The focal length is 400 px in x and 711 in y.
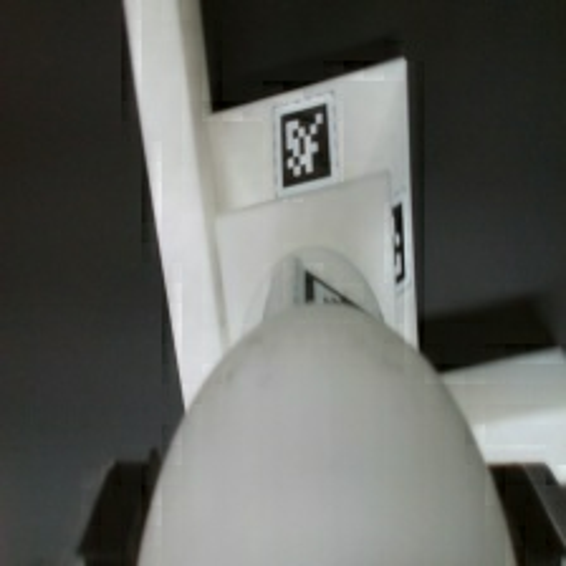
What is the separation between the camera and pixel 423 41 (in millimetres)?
171

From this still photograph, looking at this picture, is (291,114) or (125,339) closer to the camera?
(291,114)

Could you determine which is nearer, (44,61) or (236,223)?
(236,223)

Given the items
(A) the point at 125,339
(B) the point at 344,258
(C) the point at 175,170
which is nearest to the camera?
(B) the point at 344,258

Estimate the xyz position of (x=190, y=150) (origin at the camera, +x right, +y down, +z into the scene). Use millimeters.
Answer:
(-38, -29, 158)

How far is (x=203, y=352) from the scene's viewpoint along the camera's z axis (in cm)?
17.3

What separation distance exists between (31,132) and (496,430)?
0.226 metres

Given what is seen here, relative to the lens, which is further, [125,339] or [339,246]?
[125,339]

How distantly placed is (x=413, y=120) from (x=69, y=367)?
0.188 meters

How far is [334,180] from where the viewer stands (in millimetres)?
162

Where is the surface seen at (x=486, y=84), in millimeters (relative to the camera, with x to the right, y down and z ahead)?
(86, -47, 172)

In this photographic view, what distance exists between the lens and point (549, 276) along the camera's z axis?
0.184 meters

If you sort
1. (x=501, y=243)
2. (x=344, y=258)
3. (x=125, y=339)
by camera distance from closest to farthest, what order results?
(x=344, y=258) → (x=501, y=243) → (x=125, y=339)

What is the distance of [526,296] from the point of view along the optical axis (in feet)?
0.612

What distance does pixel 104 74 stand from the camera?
0.186 m

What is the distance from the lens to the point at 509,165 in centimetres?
17.7

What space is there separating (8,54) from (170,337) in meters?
0.107

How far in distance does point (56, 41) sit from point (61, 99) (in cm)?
1.5

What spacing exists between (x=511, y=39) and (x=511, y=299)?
0.216ft

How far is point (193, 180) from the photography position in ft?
0.524

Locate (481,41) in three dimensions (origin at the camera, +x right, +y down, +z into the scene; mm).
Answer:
(82, -56, 169)

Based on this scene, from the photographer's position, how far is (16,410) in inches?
8.75

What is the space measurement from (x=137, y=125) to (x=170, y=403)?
8.2cm
